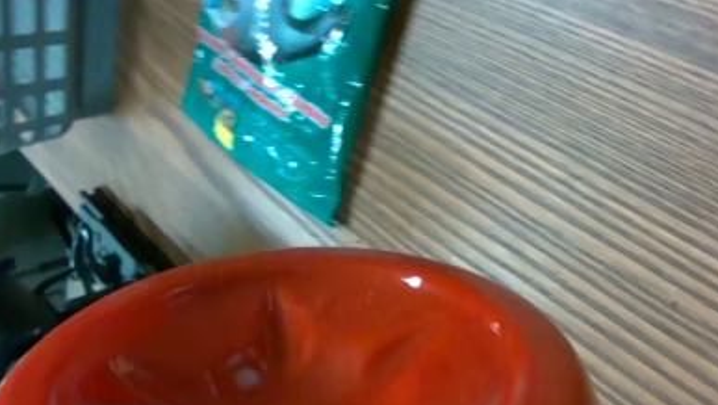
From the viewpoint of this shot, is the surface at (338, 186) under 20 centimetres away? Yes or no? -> no
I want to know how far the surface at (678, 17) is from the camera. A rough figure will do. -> about 20 centimetres
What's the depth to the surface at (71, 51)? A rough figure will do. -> about 43 centimetres
